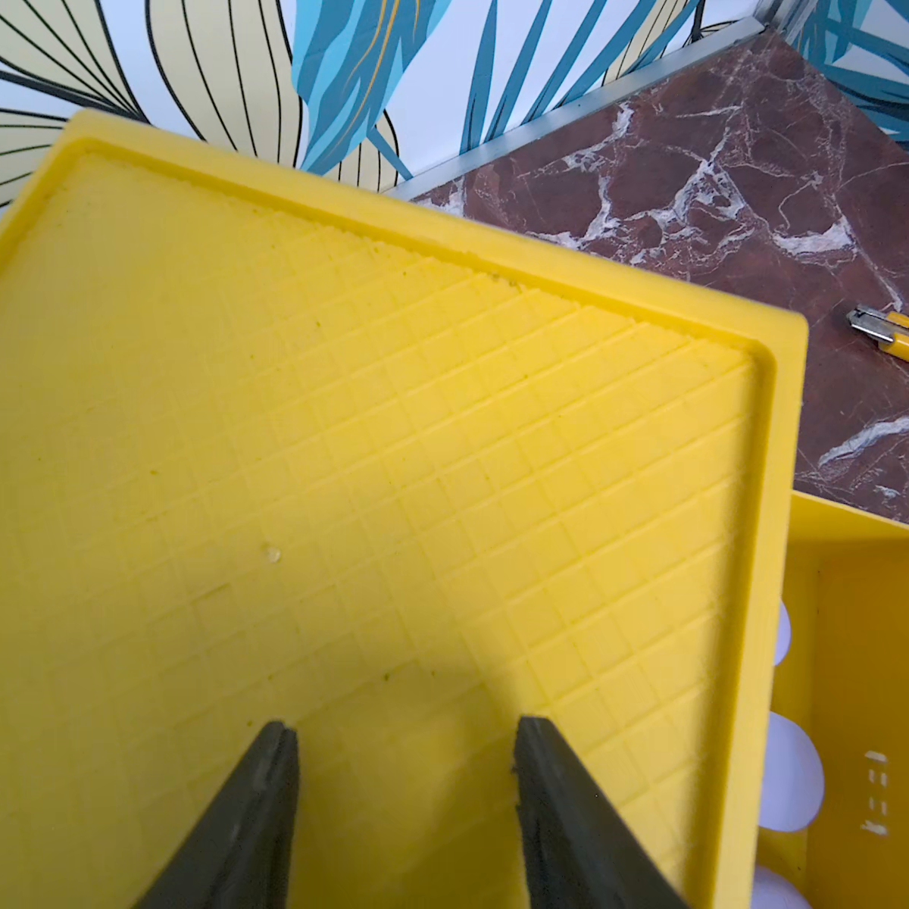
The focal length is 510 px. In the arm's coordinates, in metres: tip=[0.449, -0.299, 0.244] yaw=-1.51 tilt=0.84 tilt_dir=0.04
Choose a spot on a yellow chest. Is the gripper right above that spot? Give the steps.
Yellow chest: pixel (308, 432)
Where the gripper would land: (406, 735)
Gap right in the image ≈ -0.022 m
Gap up in the image ≈ 0.060 m
Image right, in the arm's axes = (cos(yaw), sin(yaw)) = (cos(-1.51), sin(-1.51)) = (0.061, -0.998)
Image up, in the arm's axes = (-sin(yaw), cos(yaw)) = (0.998, 0.061)
Move = gap right * image right + gap up * image up = -0.022 * (0.061, -0.998) + 0.060 * (0.998, 0.061) = (0.059, 0.026) m
New position = tip + move = (0.449, -0.299) + (0.059, 0.026) = (0.508, -0.273) m
Length of the move = sqrt(0.059^2 + 0.026^2) = 0.064 m
Lined up (within 0.02 m)? 0.064 >= 0.02, so no
